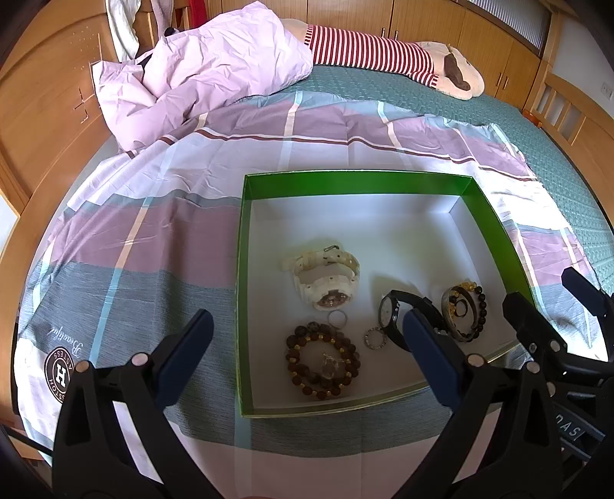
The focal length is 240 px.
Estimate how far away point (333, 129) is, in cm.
40.6
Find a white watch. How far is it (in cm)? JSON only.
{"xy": [331, 291], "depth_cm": 19.9}
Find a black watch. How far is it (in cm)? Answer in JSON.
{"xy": [388, 307], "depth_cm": 20.2}
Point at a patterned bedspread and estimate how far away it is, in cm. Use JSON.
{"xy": [141, 250], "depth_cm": 25.0}
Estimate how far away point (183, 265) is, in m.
0.240
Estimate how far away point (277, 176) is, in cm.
22.4
